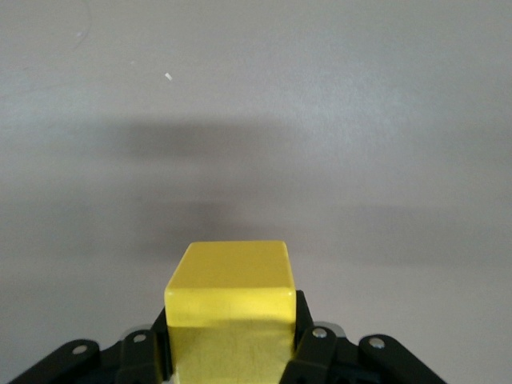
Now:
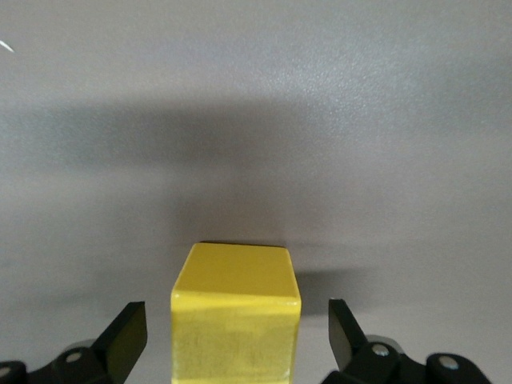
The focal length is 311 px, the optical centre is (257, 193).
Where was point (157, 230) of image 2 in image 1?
[232, 187]
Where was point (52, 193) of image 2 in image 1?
[175, 158]
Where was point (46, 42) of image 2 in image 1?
[189, 73]
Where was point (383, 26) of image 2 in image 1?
[375, 86]
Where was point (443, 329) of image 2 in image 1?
[396, 269]
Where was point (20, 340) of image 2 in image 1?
[136, 247]
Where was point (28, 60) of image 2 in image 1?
[178, 82]
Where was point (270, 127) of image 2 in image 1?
[306, 134]
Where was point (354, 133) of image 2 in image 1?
[354, 143]
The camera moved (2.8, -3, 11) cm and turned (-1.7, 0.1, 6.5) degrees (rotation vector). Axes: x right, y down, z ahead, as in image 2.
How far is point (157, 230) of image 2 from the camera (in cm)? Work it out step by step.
In image 1: (232, 187)
Lens distortion: small
Without the rotation = (232, 187) rotated by (1.7, -0.1, -6.5) degrees = (230, 181)
Parallax in x = 230 - 157 = 73 px
Pixels from centre = 230 - 257 = -27 px
Depth = (focal length · move right - pixels from centre · move ahead) / parallax = (311 · 2.8 - (-27) · 11) / 73 = (870.8 - (-297)) / 73 = 1167.8 / 73 = 16.0 cm
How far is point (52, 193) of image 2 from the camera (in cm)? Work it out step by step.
In image 1: (175, 158)
Lens distortion: small
Without the rotation = (175, 158) rotated by (1.7, -0.1, -6.5) degrees = (170, 158)
Parallax in x = 170 - 52 = 118 px
Pixels from centre = 170 - 257 = -87 px
Depth = (focal length · move right - pixels from centre · move ahead) / parallax = (311 · 2.8 - (-87) · 11) / 118 = (870.8 - (-957)) / 118 = 1827.8 / 118 = 15.5 cm
